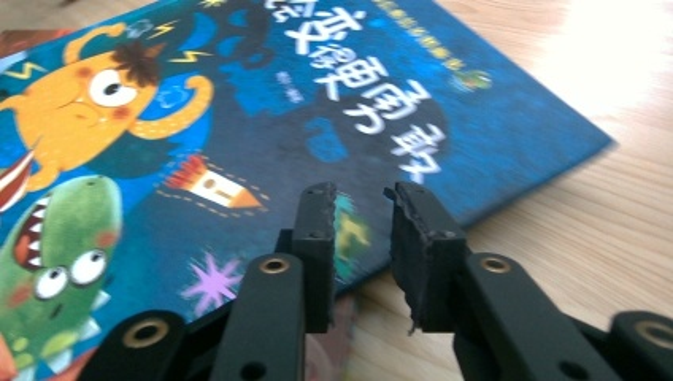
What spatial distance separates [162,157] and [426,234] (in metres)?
0.12

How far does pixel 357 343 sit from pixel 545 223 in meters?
0.09

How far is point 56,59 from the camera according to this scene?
195mm

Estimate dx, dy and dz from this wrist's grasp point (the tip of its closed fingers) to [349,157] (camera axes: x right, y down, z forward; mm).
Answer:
(-3, -19, 20)

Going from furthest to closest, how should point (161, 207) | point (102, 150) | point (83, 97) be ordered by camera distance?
point (83, 97) > point (102, 150) > point (161, 207)

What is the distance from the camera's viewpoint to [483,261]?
0.228ft

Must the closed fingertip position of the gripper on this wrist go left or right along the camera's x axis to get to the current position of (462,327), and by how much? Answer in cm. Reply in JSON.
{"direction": "right", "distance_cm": 1.7}

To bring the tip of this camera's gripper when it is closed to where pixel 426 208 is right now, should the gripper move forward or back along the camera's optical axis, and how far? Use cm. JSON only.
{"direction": "back", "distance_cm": 3.1}

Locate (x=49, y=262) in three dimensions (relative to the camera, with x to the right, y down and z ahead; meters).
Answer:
(-0.104, 0.026, 0.124)

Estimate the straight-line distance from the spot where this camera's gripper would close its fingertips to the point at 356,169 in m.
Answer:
0.02

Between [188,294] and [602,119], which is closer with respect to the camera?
[188,294]

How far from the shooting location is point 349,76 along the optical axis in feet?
0.51

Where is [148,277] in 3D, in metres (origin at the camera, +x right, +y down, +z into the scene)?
(-0.064, 0.029, 0.116)

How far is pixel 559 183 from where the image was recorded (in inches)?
5.82

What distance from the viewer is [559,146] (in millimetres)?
126

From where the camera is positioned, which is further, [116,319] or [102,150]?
[102,150]

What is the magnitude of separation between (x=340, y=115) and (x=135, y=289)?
9.9 centimetres

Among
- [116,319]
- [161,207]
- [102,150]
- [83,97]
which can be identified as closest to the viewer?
[116,319]

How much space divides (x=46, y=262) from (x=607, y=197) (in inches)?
8.64

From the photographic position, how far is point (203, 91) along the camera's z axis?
16.3 cm

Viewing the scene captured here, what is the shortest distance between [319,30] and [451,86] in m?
0.07

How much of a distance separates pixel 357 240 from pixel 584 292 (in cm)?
8.6

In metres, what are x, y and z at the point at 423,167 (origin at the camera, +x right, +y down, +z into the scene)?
(0.032, -0.008, 0.127)

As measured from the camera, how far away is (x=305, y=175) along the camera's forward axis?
131 mm

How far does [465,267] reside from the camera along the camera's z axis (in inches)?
2.73

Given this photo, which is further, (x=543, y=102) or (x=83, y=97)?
(x=83, y=97)

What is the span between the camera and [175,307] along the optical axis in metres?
0.11
